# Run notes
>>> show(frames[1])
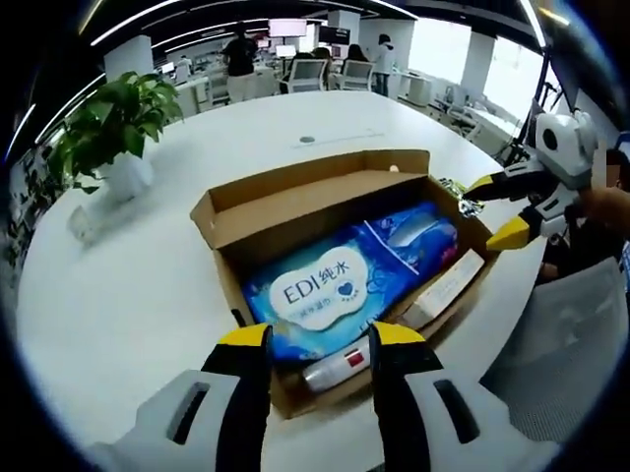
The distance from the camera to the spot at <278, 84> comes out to 2.277 meters.
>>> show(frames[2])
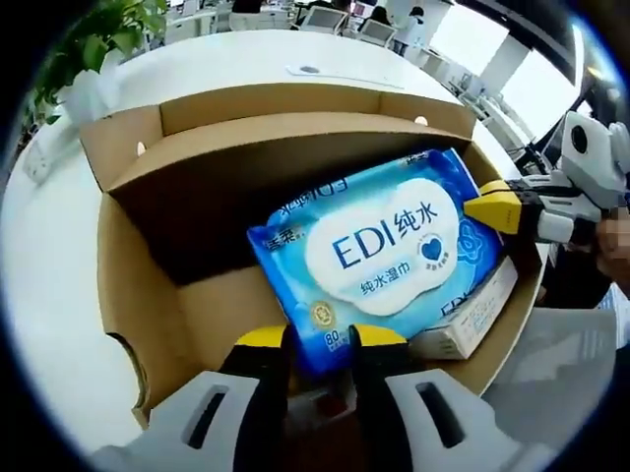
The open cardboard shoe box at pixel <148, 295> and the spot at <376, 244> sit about 0.128 meters from each other.
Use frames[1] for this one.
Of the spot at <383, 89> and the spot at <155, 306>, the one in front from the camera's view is the spot at <155, 306>.
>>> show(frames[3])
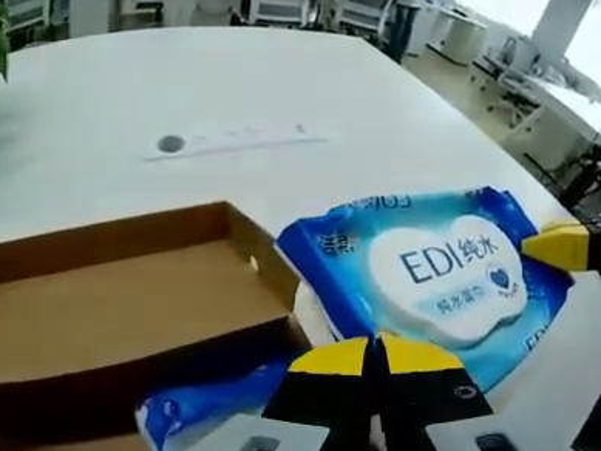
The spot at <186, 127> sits 0.470 meters from the camera.
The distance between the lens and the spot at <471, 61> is 3.776 meters.
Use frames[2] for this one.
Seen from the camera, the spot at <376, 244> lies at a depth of 0.119 meters.
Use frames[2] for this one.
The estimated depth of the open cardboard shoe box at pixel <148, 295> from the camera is 0.071 meters.
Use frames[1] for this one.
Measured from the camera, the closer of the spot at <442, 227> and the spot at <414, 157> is the spot at <442, 227>.
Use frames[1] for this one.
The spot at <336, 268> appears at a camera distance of 0.221 meters.
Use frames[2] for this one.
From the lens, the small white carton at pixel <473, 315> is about 0.100 meters away.
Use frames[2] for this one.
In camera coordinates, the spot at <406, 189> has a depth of 0.130 meters.
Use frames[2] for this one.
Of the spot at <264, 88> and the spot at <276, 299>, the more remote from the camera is the spot at <264, 88>.
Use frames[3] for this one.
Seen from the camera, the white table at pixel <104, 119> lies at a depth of 0.446 meters.
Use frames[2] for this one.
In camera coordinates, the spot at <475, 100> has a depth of 2.342 meters.
